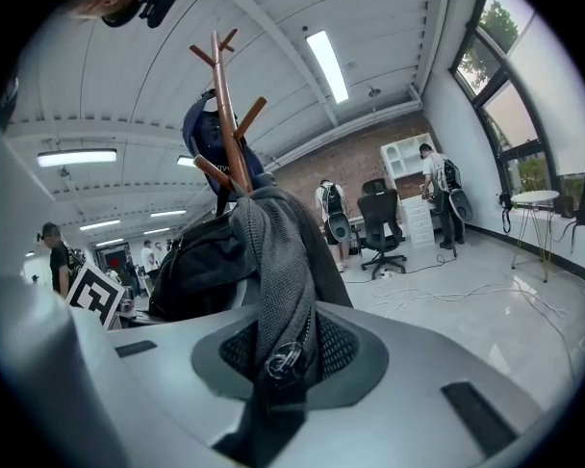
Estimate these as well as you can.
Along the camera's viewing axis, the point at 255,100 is 169cm out.
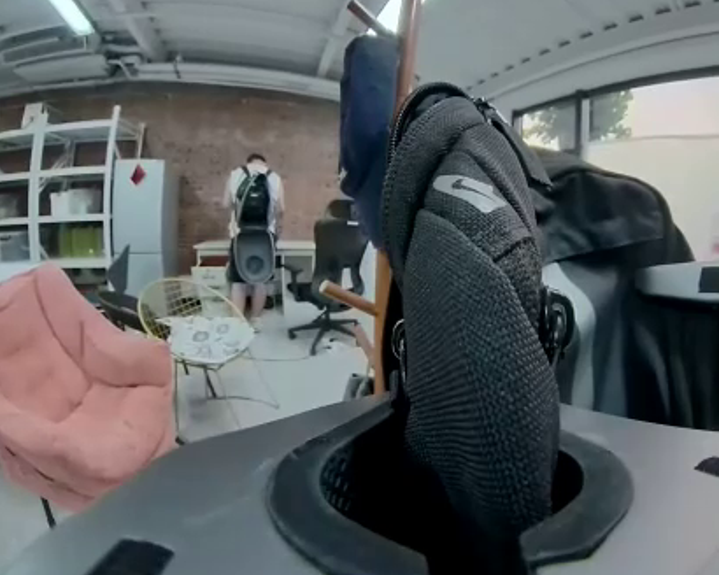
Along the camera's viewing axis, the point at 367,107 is 25cm out.
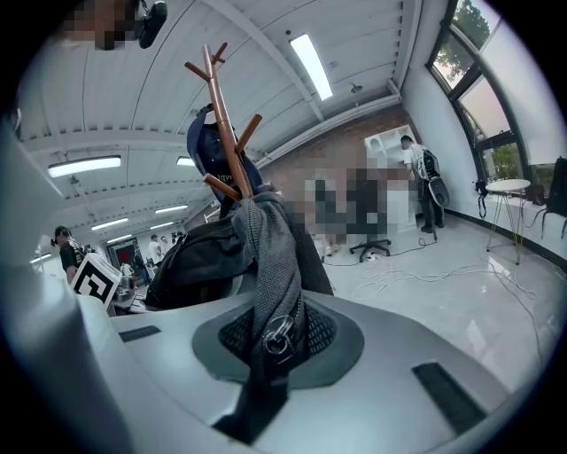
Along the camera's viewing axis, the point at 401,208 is 196cm out.
